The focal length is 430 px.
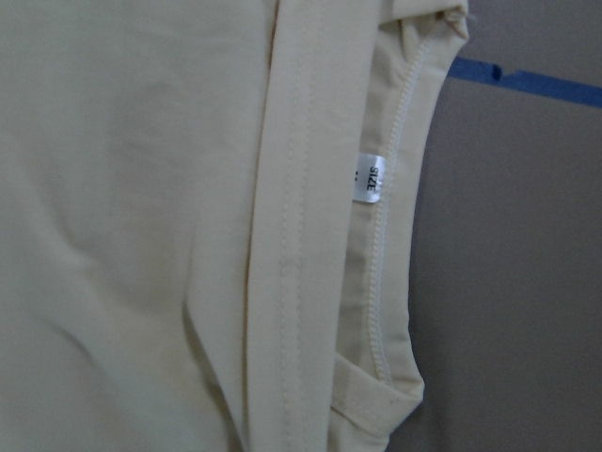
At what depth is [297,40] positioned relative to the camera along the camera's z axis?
8.09 inches

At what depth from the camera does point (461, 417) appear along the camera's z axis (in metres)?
0.211

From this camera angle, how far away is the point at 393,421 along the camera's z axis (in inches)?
7.75

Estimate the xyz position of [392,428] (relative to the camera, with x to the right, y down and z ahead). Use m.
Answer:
(0.041, 0.093, 0.197)

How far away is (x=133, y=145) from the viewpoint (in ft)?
0.642

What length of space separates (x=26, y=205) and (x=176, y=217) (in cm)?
6.3

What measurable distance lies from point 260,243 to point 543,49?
185 mm

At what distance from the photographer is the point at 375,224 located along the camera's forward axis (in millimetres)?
207

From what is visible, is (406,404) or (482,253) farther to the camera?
(482,253)

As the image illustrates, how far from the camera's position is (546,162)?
228 mm

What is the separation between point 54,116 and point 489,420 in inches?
9.77

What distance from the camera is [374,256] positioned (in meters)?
0.205

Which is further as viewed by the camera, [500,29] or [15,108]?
[500,29]

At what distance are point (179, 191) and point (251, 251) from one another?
0.043 metres

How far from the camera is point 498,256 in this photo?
221 millimetres

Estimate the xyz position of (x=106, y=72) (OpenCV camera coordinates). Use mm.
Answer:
(-88, -68, 196)

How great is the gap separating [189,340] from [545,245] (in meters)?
0.182

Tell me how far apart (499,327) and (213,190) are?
15.5 cm

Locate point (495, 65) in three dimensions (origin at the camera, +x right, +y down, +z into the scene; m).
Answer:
(0.102, -0.084, 0.230)

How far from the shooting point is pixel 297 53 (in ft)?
0.672
